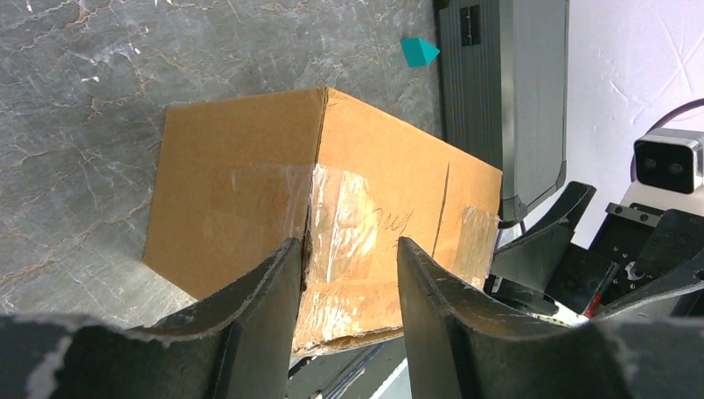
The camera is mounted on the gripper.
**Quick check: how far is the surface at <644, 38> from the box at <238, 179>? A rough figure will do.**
About 67 centimetres.

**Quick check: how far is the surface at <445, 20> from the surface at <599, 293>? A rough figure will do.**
About 35 centimetres.

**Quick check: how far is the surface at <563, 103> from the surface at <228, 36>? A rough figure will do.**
About 51 centimetres.

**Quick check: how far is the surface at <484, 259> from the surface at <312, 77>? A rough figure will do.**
About 22 centimetres.

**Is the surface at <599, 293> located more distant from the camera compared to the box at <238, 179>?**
yep

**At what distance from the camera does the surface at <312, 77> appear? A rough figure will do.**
Looks like 35 centimetres.

